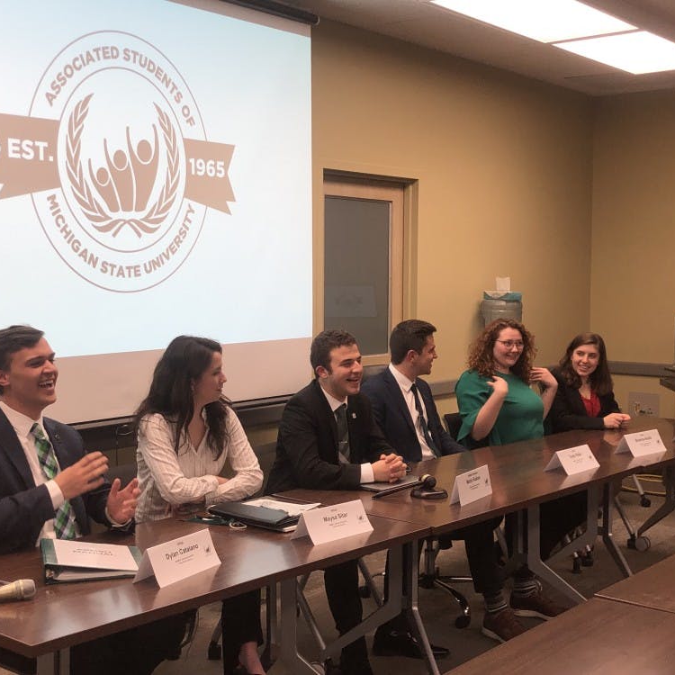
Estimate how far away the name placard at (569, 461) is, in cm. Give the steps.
Edge pixels: (545, 470), (596, 458)
Real size parallel to the image plane ≈ 19.5 cm
Size in pixels = sqrt((596 - 545)^2 + (470 - 458)^2) = 52 px
Focal length ≈ 940 px
Distance from the camera = focal length * real size / size in pixels = 940 * 19.5 / 52 = 352.5 cm
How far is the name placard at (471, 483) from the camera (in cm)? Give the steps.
Edge pixels: (450, 496), (491, 481)
Real size parallel to the image plane ≈ 13.7 cm
Size in pixels = sqrt((491 - 450)^2 + (496 - 481)^2) = 44 px
Distance from the camera = focal length * real size / size in pixels = 940 * 13.7 / 44 = 292.7 cm
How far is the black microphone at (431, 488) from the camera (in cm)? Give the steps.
Edge pixels: (411, 491), (447, 491)
Real size parallel to the image plane ≈ 11.7 cm
Size in pixels = 447 - 411 = 36 px
Distance from the camera = focal length * real size / size in pixels = 940 * 11.7 / 36 = 305.5 cm
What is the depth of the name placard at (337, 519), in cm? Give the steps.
Edge pixels: (292, 535), (368, 517)
Real size parallel to the image plane ≈ 21.4 cm
Size in pixels = sqrt((368 - 292)^2 + (535 - 517)^2) = 78 px
Distance from the camera = focal length * real size / size in pixels = 940 * 21.4 / 78 = 257.9 cm
